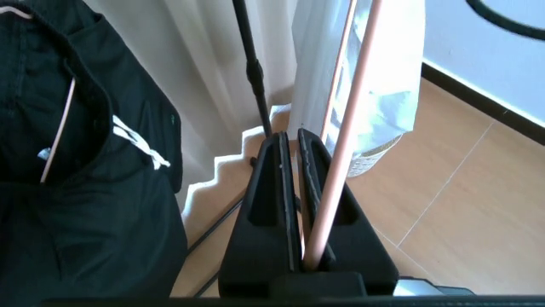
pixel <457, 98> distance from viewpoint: 56.6 inches
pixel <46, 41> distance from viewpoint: 14.0 inches
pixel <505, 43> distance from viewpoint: 44.6 inches
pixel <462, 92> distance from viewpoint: 55.4 inches
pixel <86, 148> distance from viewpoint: 14.8 inches
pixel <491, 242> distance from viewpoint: 44.3 inches
